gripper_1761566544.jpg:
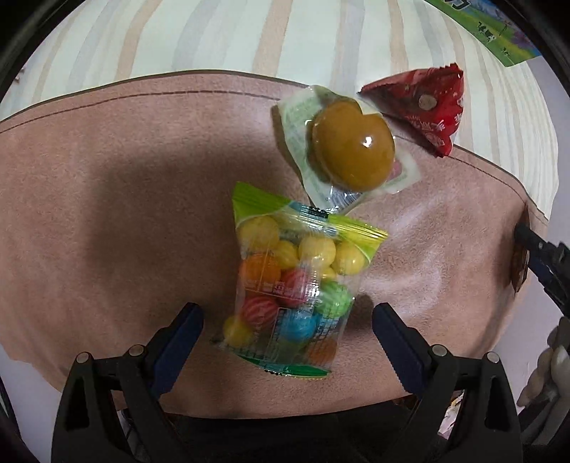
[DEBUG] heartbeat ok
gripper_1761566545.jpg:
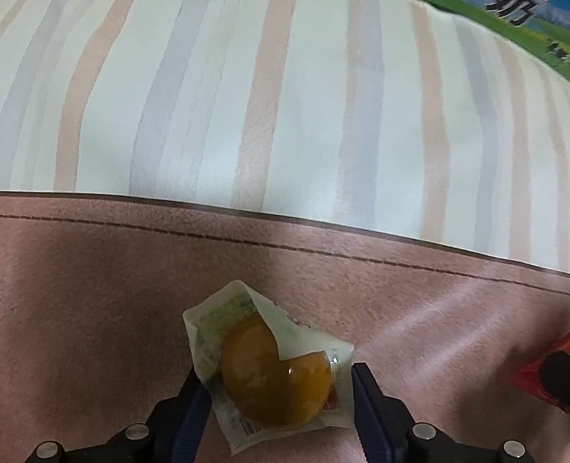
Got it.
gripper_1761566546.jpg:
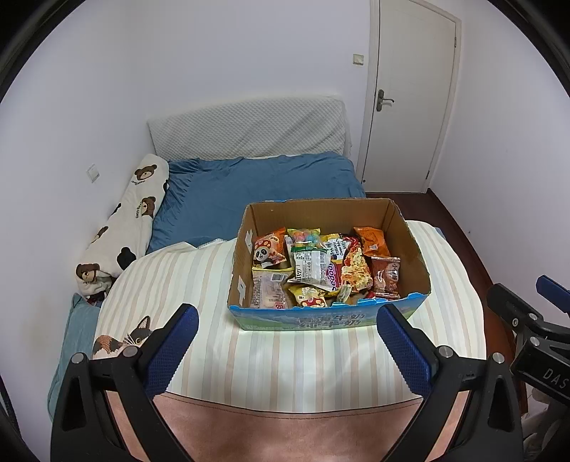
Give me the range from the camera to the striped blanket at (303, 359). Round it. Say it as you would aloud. thirteen inches
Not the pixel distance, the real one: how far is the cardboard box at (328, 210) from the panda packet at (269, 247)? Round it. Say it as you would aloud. six inches
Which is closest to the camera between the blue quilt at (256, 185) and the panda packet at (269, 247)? the panda packet
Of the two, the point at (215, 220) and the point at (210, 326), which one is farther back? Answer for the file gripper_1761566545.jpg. the point at (215, 220)
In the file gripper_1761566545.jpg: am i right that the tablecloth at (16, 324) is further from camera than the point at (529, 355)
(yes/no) no
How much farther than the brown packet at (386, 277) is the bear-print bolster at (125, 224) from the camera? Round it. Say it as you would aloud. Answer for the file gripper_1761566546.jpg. twenty-one inches
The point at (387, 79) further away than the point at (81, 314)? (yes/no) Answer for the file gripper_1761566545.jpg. yes
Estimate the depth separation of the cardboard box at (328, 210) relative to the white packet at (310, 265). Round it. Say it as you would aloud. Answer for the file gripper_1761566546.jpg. three inches
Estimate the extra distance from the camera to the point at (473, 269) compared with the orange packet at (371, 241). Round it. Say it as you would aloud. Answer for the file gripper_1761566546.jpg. thirty-four inches
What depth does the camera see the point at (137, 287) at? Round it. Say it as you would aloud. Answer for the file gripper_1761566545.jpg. four inches
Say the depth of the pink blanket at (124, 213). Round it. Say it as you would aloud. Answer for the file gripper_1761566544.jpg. three inches
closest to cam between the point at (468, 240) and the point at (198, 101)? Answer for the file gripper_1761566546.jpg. the point at (198, 101)
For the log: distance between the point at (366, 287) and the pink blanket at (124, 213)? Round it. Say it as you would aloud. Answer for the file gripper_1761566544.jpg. five inches
